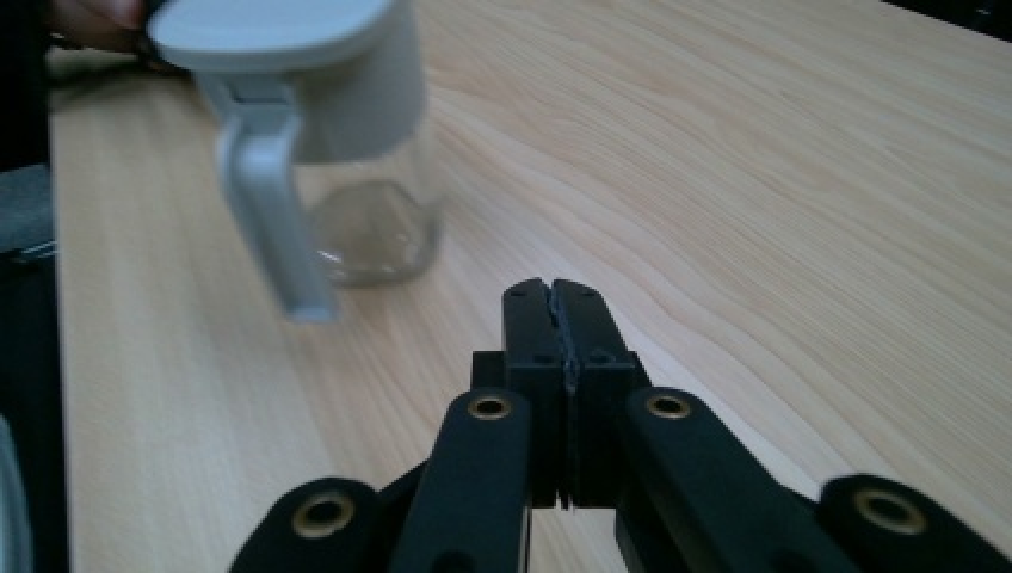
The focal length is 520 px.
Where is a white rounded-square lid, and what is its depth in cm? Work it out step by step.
Pixel: (237, 37)
Endpoints: (151, 37), (378, 37)
Size in pixels = 378 - 151 = 227 px
Actual size ~ 6.5 cm
Depth = focal length * actual size / size in pixels = 520 * 6.5 / 227 = 14.9 cm
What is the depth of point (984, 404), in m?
0.191
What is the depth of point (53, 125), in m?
0.347
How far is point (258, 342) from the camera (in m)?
0.222
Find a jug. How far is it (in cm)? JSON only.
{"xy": [304, 65], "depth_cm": 14.9}
